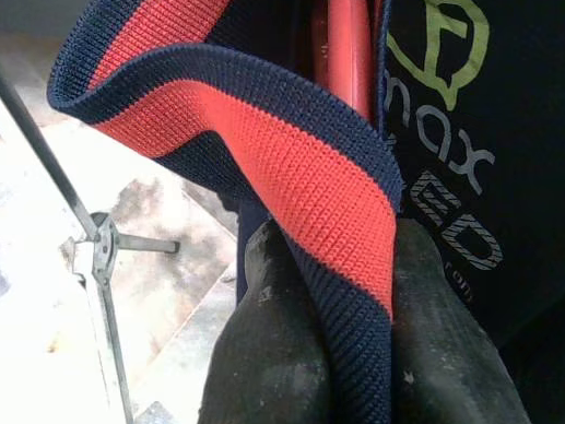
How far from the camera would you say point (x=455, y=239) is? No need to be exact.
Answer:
The depth of point (x=455, y=239) is 0.27m.
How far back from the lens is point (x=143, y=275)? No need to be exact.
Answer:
Measured from the camera, point (x=143, y=275) is 0.83m away.
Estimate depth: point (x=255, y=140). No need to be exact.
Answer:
From the viewpoint of this photo, point (x=255, y=140) is 0.06m away.
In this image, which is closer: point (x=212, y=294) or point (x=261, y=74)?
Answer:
From the camera's viewpoint, the closer of point (x=212, y=294) and point (x=261, y=74) is point (x=261, y=74).
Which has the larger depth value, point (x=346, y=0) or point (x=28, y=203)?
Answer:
Comparing how far point (x=346, y=0) and point (x=28, y=203) are from the camera, the farther is point (x=28, y=203).
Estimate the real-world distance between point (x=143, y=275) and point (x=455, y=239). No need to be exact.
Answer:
The vector from point (x=143, y=275) to point (x=455, y=239) has a length of 0.67m.
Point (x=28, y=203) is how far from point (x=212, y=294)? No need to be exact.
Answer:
The 3D distance between point (x=212, y=294) and point (x=28, y=203) comes to 0.44m.
